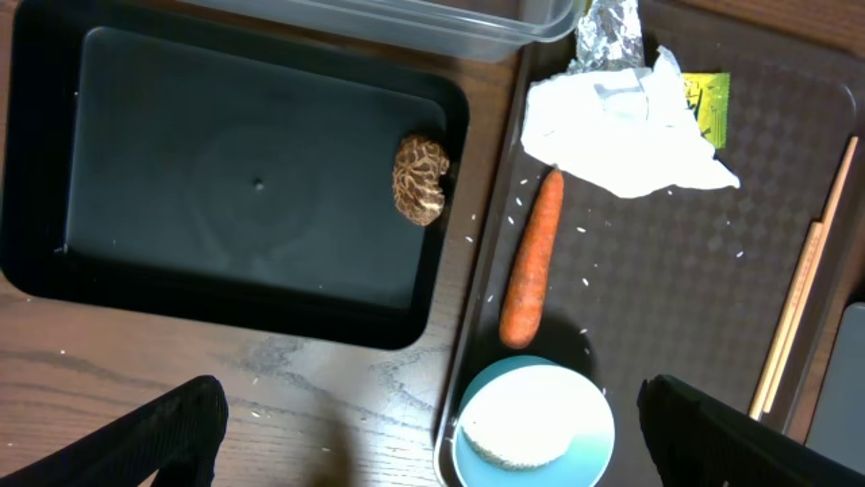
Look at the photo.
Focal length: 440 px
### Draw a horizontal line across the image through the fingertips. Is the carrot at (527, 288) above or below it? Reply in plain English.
The carrot at (527, 288) appears above the fingertips in the image.

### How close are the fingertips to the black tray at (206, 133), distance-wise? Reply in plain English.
Measured at the fingertips, my distance to the black tray at (206, 133) is 28.6 centimetres.

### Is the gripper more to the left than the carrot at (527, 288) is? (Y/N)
Y

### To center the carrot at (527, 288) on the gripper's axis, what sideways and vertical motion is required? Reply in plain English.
Aligning the claw with the carrot at (527, 288) in the gripper's own frame takes 6.7 centimetres right and 9.7 centimetres down.

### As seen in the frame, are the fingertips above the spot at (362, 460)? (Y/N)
Y.

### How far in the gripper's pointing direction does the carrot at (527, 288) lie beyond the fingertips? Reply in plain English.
To be level with the carrot at (527, 288), the gripper must still advance 20.1 centimetres.

